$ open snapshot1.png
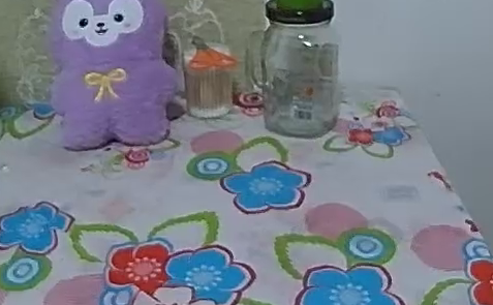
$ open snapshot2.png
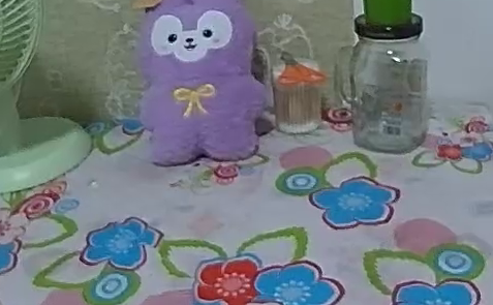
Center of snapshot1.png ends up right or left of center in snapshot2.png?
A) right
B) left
A
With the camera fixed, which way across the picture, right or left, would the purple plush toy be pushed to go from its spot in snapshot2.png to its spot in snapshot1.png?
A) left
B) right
A
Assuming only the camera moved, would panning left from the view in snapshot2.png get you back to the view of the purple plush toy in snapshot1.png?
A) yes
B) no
B
